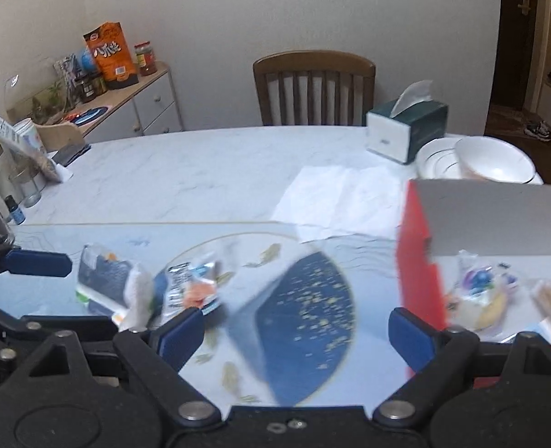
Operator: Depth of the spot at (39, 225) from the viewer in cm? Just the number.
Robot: 54
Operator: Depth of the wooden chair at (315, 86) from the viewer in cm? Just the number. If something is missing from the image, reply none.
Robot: 122
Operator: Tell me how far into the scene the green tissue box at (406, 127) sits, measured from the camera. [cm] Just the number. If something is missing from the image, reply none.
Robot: 49
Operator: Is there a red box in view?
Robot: yes
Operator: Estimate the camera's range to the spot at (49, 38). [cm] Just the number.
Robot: 93
